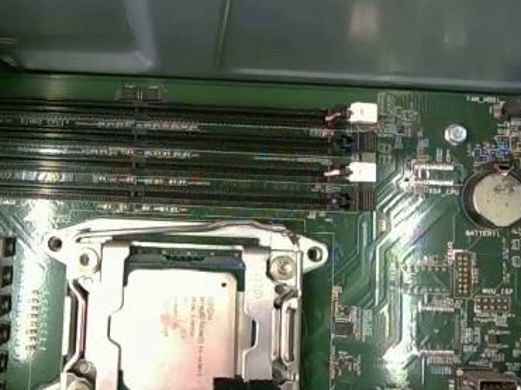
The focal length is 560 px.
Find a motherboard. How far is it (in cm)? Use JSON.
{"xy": [17, 268], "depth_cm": 20.1}
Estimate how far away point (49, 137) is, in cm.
20.4
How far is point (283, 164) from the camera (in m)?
0.20
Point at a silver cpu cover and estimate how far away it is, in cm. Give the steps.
Pixel: (152, 328)
Opposite edges: (65, 325), (300, 329)
Size in pixels = √((300 - 65)² + (329 - 325)²) = 235 px
Actual size ≈ 8.2 cm
Distance from the camera = focal length × actual size / size in pixels = 560 × 8.2 / 235 = 19.5 cm
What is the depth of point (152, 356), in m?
0.19
